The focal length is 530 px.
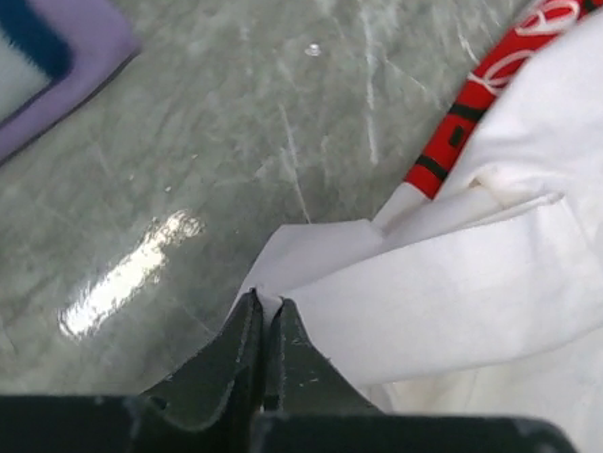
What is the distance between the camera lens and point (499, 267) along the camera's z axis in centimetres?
20.8

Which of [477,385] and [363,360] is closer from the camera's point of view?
[363,360]

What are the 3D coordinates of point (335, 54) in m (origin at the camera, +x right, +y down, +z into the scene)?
(0.018, -0.090, 0.281)

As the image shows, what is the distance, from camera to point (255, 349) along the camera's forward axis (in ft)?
0.342

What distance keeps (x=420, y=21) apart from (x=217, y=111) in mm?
122

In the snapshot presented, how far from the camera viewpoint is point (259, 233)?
0.268 metres

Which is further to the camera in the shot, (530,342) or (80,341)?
(80,341)

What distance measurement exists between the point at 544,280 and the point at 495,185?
0.167 feet

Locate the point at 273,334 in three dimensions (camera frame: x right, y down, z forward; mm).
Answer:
(-6, 23, 114)

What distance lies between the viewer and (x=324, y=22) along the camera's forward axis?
0.281 metres

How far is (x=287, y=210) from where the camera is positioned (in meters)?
0.272

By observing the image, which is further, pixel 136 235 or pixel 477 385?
pixel 477 385

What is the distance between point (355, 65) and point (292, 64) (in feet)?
0.112

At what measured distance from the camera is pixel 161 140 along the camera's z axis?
0.856 ft

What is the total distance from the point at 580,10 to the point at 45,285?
306 millimetres

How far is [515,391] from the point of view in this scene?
291mm

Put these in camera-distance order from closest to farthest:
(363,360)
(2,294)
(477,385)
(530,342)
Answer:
1. (363,360)
2. (530,342)
3. (2,294)
4. (477,385)

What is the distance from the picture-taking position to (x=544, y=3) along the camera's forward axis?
287 millimetres

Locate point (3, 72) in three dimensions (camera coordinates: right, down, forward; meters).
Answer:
(-0.125, -0.065, 0.221)

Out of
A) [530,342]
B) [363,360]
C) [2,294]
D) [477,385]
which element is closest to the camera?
[363,360]

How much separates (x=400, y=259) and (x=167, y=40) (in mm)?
161

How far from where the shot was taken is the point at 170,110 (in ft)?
0.861

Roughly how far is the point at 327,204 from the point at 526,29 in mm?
143
